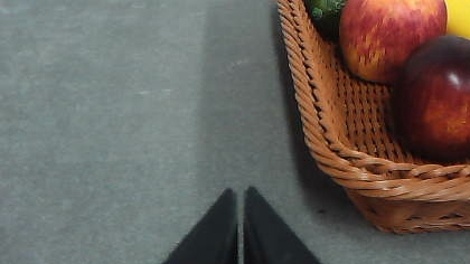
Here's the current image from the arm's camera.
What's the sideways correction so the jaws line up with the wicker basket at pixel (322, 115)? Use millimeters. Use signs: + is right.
38
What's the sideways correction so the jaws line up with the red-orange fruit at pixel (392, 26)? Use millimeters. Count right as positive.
94
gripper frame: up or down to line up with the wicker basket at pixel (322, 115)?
down
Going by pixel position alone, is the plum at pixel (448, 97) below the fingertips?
no
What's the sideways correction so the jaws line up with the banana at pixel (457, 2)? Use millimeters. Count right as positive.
154
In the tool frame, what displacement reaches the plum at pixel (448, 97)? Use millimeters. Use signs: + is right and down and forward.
[105, 29, 138]
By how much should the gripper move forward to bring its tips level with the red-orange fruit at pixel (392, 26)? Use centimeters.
20.7
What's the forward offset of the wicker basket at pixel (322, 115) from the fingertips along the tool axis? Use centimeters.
11.7
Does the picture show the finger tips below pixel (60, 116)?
yes
